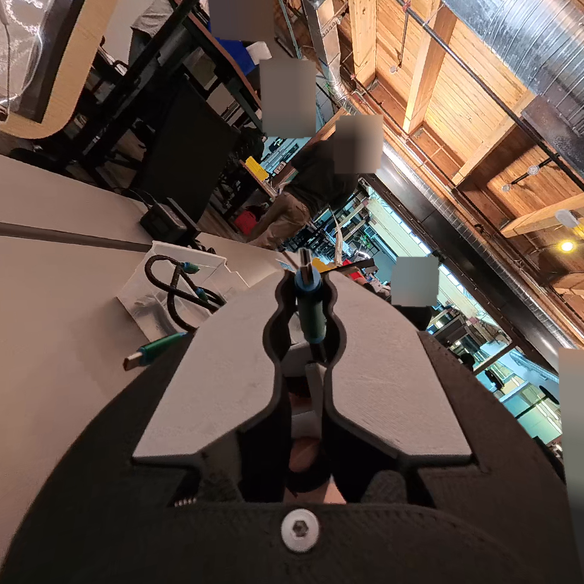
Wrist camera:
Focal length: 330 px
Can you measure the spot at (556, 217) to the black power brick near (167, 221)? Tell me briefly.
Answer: Around 4.540 m, point to point.
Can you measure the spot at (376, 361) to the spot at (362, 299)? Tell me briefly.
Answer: Around 0.028 m, point to point.
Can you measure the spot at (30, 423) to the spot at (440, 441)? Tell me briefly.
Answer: Around 0.338 m, point to point.
